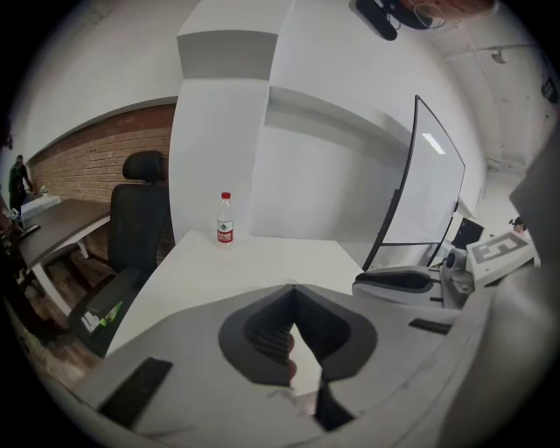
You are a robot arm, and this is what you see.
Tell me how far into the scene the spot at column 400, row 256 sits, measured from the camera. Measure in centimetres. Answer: Roughly 124.3 centimetres from the viewpoint.
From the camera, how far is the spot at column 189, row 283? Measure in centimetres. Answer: It's about 31.0 centimetres away.
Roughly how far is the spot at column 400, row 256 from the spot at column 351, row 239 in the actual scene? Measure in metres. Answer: Just about 0.901 metres.
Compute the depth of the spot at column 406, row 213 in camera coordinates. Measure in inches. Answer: It's roughly 24.0 inches from the lens.
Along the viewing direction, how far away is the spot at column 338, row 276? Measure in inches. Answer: I'd estimate 18.1 inches.
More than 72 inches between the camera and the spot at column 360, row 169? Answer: no
